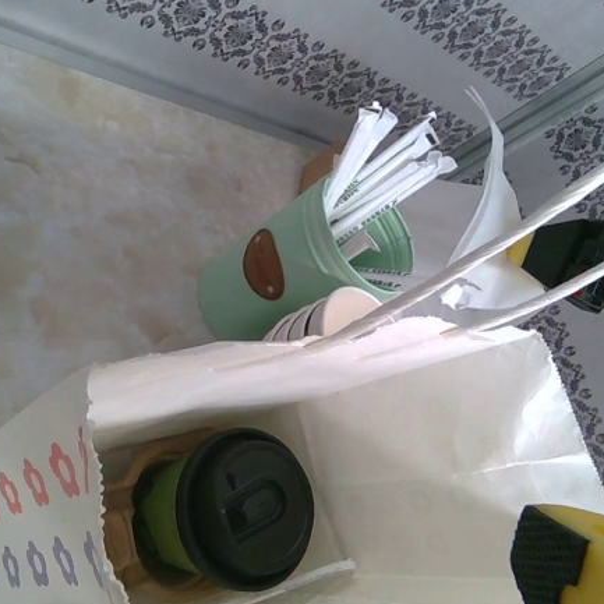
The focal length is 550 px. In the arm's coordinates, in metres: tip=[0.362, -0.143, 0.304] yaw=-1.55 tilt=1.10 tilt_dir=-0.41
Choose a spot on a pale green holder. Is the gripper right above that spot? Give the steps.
Pale green holder: pixel (239, 310)
Where the gripper would land: (71, 558)
Gap right in the picture ≈ 0.185 m
Gap up in the picture ≈ 0.215 m
Picture right, in the arm's axes = (cos(yaw), sin(yaw)) = (cos(-1.55), sin(-1.55)) = (0.021, -1.000)
Picture up, in the arm's axes = (-sin(yaw), cos(yaw)) = (1.000, 0.021)
Move = gap right × picture right + gap up × picture up = 0.185 × (0.021, -1.000) + 0.215 × (1.000, 0.021) = (0.219, -0.180) m
Target = tip + move = (0.362, -0.143) + (0.219, -0.180) = (0.581, -0.323) m
Length of the move = √(0.219² + (-0.180)²) = 0.283 m
Lined up (within 0.02 m)? 0.283 ≥ 0.02, so no
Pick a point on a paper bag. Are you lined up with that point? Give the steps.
Paper bag: pixel (424, 434)
Where the gripper would land: (71, 558)
Gap right in the picture ≈ 0.187 m
Gap up in the picture ≈ 0.073 m
Picture right, in the arm's axes = (cos(yaw), sin(yaw)) = (cos(-1.55), sin(-1.55)) = (0.021, -1.000)
Picture up, in the arm's axes = (-sin(yaw), cos(yaw)) = (1.000, 0.021)
Move = gap right × picture right + gap up × picture up = 0.187 × (0.021, -1.000) + 0.073 × (1.000, 0.021) = (0.077, -0.185) m
Target = tip + move = (0.362, -0.143) + (0.077, -0.185) = (0.439, -0.328) m
Length of the move = √(0.077² + (-0.185)²) = 0.200 m
Lined up (within 0.02 m)? 0.200 ≥ 0.02, so no
